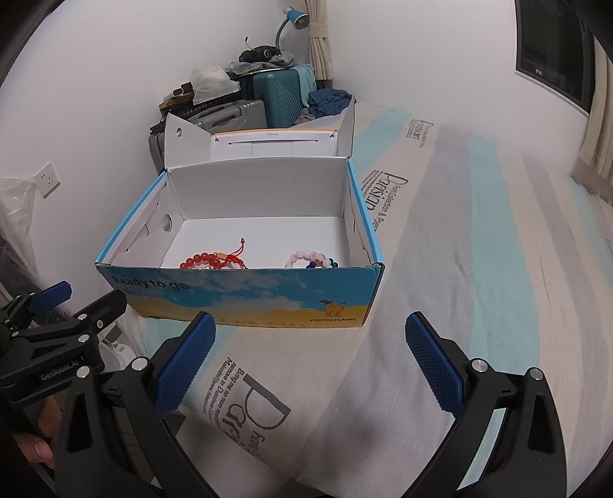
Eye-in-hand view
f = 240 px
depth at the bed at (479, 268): 13.4 in.
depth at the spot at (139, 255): 11.7 in.
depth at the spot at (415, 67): 32.1 in.
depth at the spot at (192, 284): 8.6 in.
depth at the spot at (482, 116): 31.0 in.
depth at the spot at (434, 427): 7.1 in.
